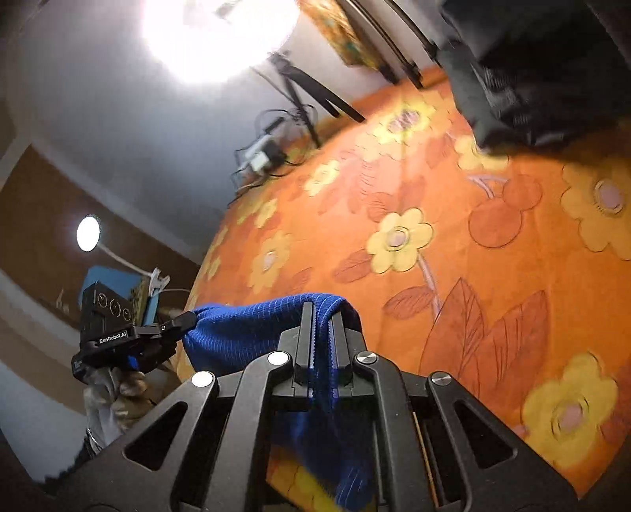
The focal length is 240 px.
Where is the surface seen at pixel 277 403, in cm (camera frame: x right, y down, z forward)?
(-1.3, 5.2, 6.9)

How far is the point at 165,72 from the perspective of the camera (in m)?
0.440

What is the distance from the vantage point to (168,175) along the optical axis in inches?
36.46

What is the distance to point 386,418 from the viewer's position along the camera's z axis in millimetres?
53

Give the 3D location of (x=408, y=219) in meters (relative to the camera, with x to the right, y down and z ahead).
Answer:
(0.087, -0.027, 0.218)

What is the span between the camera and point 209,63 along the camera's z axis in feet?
1.370

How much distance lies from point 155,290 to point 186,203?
532 millimetres

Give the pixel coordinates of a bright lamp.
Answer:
(217, 35)

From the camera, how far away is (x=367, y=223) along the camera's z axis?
0.255 meters

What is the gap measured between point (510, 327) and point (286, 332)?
0.138 m

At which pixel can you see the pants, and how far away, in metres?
(245, 327), 0.174 metres

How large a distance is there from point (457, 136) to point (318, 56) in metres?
0.346

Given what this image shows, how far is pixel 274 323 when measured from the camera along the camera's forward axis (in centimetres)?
15.6

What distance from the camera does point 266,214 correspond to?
0.467 meters

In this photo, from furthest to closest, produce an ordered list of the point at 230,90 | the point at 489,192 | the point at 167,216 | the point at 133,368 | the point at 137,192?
the point at 167,216 > the point at 137,192 > the point at 230,90 > the point at 133,368 > the point at 489,192

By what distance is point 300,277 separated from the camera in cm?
29.1

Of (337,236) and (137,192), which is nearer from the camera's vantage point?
(337,236)

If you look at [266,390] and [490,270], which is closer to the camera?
[266,390]

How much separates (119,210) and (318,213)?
69.61 inches
